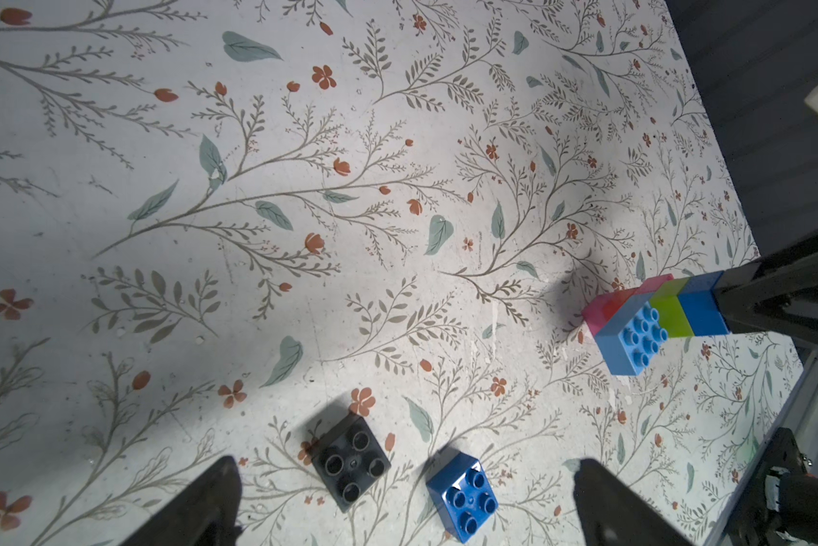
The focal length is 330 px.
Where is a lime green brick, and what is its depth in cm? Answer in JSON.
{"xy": [673, 319], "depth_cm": 23.7}
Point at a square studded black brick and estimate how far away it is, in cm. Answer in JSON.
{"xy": [350, 461], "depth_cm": 16.7}
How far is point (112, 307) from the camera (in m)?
0.150
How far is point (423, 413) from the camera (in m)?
0.210
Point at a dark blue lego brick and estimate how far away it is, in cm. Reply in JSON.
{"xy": [460, 487], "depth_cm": 19.3}
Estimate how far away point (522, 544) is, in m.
0.226
